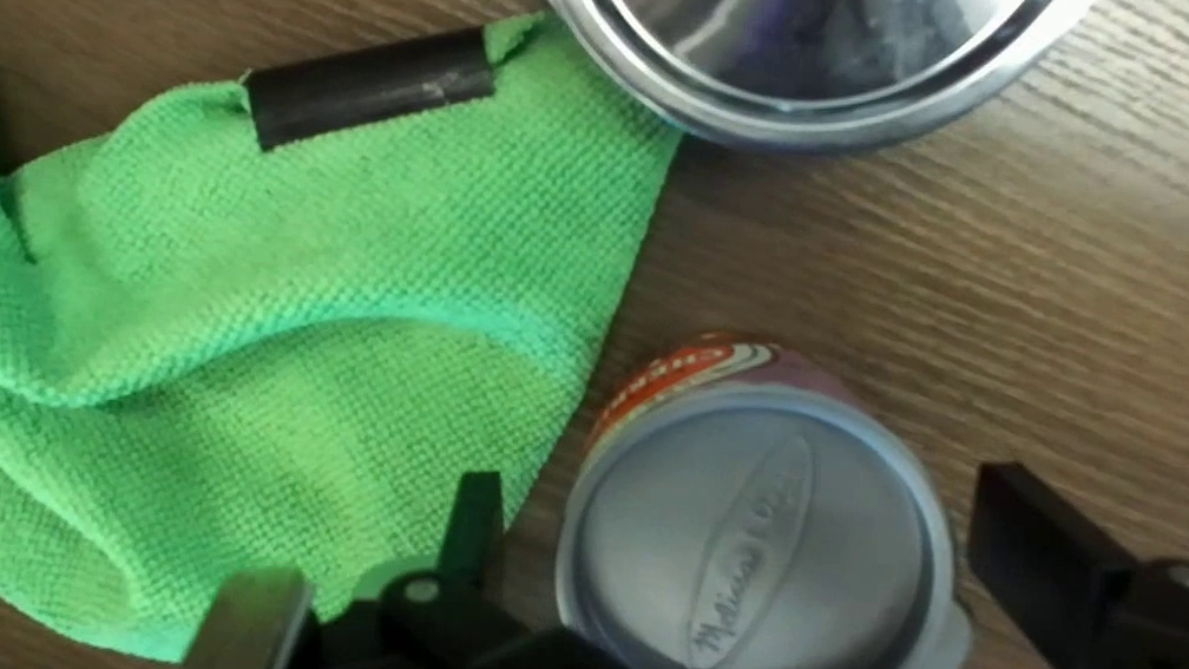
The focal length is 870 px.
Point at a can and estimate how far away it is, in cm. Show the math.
Position in the image: (760, 555)
Edge pixels: (563, 522), (939, 502)
Size in the image = √((939 - 563)² + (522 - 502)²) = 377 px
Real size ≈ 6.9 cm
Distance = focal length · real size / size in the image = 870 · 6.9 / 377 = 15.9 cm
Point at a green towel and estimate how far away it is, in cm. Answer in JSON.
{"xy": [203, 340], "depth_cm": 17.4}
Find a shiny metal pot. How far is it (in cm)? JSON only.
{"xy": [780, 63], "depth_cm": 16.2}
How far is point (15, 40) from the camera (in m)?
0.198
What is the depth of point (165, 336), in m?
0.175
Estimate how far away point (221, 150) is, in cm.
18.1
